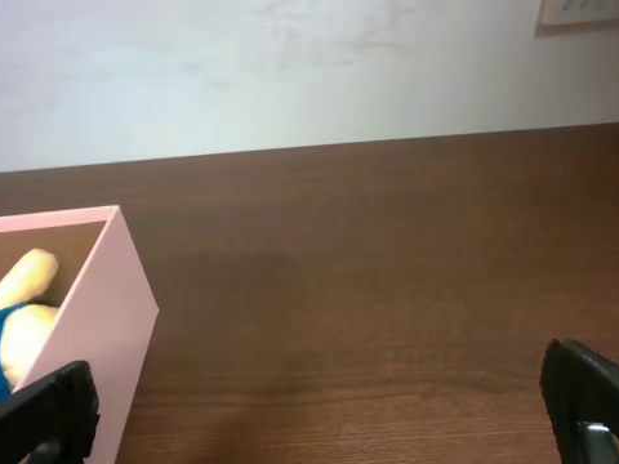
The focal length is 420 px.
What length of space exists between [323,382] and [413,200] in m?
0.257

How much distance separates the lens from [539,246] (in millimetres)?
390

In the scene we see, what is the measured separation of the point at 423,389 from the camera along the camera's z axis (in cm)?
27.5

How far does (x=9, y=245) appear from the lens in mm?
307

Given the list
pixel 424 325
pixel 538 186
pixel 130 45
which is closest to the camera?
pixel 424 325

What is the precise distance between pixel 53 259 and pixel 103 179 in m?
0.292

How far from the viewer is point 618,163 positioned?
1.694 ft

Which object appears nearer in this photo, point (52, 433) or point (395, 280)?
point (52, 433)

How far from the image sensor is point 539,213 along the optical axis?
17.17 inches

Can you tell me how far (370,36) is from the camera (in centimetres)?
53.8

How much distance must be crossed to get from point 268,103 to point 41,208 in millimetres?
322

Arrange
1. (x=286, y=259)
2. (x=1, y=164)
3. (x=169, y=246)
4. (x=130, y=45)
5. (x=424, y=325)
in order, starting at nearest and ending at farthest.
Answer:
1. (x=424, y=325)
2. (x=286, y=259)
3. (x=169, y=246)
4. (x=130, y=45)
5. (x=1, y=164)

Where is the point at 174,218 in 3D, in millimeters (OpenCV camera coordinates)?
(-153, -15, 470)

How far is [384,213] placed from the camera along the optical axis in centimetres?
45.4

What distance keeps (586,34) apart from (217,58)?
0.482 m

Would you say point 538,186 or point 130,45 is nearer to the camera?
point 538,186

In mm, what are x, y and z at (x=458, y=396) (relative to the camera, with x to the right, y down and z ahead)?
(95, 105, 270)

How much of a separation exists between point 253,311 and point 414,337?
129mm

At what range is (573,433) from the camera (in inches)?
3.25

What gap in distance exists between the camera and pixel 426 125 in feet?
1.993

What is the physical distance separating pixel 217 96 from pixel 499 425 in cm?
50.0

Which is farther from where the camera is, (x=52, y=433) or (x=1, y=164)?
(x=1, y=164)

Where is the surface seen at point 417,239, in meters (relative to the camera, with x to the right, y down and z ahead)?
(0.105, 0.007, 0.413)
